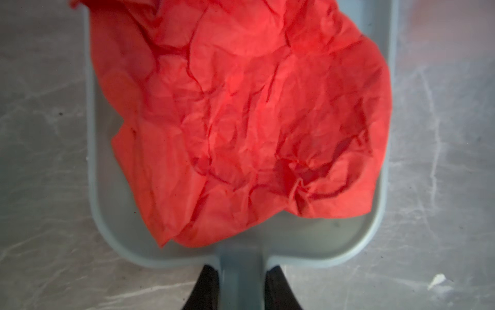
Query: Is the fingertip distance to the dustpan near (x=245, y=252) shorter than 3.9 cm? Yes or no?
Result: Yes.
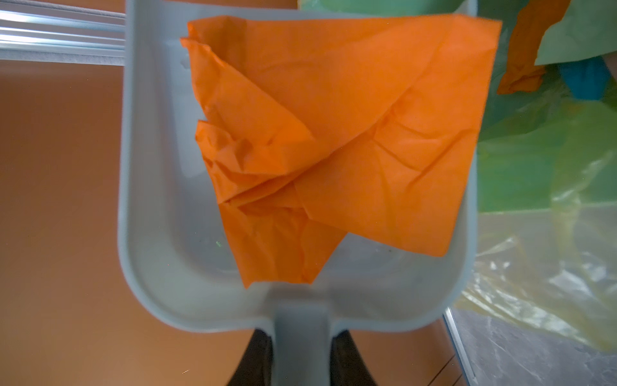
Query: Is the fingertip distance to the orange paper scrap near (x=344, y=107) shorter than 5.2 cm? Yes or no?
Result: No.
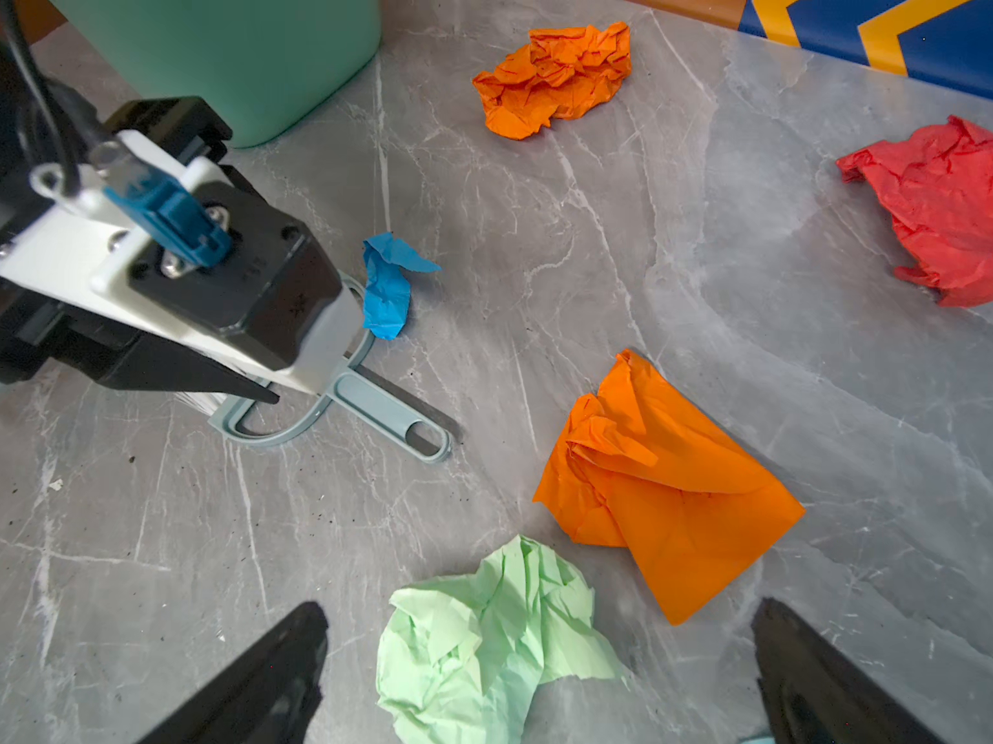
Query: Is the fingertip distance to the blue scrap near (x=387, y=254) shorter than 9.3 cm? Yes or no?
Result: No.
